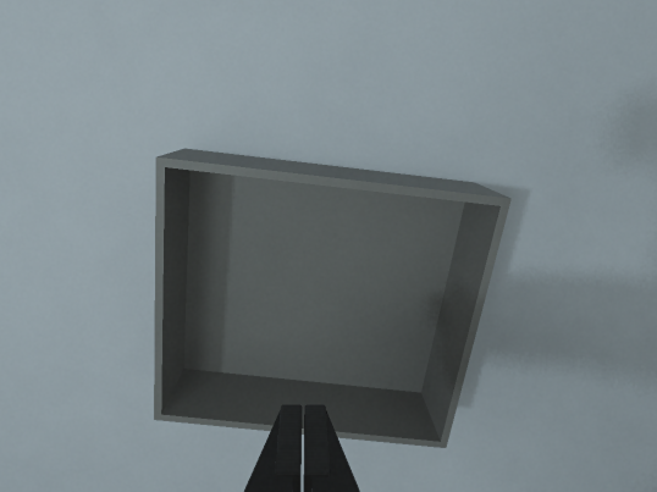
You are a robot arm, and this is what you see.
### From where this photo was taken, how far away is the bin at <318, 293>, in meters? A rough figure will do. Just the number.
0.30

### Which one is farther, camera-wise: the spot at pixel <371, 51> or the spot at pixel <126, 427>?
spot at pixel <126, 427>

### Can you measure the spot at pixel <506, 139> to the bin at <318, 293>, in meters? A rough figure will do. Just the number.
0.15

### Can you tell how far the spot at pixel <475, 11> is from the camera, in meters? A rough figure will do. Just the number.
0.25

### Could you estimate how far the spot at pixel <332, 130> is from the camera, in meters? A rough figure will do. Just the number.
0.27

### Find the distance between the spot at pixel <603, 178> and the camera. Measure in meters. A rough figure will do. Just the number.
0.29

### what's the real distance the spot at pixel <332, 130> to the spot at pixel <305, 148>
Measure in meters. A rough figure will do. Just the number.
0.02

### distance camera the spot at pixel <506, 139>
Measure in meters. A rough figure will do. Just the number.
0.28

